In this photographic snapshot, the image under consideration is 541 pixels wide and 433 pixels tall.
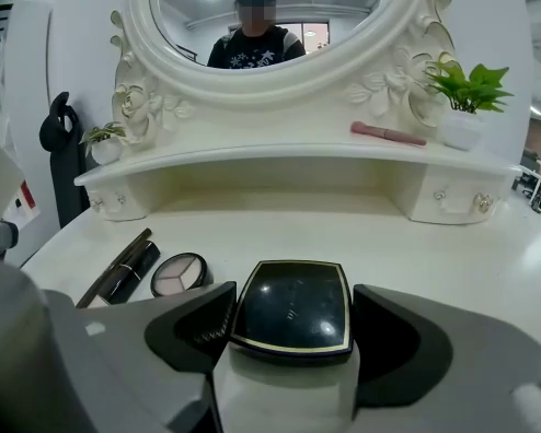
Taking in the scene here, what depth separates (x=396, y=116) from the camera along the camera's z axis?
176 millimetres

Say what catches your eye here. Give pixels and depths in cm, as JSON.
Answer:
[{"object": "compact", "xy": [290, 314], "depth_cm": 9.4}, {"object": "eyeshadow", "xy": [177, 272], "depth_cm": 12.6}]

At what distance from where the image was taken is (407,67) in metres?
0.129

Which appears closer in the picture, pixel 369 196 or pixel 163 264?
pixel 163 264

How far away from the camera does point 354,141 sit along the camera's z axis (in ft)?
0.444

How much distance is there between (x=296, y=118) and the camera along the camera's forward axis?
0.716ft

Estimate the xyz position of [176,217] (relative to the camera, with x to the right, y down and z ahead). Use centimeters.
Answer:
(-13.9, 0.2, 23.6)

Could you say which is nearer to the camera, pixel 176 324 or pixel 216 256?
pixel 176 324

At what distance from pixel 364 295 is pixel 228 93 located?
0.280 metres

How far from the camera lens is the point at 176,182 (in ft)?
1.013

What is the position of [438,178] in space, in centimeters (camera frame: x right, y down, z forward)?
(17.4, -3.8, 11.7)

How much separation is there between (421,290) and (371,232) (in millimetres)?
78

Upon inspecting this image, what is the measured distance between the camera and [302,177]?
0.855 ft

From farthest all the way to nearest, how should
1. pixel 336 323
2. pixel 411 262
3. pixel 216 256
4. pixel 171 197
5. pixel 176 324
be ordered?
1. pixel 171 197
2. pixel 216 256
3. pixel 411 262
4. pixel 336 323
5. pixel 176 324

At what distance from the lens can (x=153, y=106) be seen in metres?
0.239

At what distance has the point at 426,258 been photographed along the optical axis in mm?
113

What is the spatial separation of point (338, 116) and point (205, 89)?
203 millimetres

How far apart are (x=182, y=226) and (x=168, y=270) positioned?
0.309ft
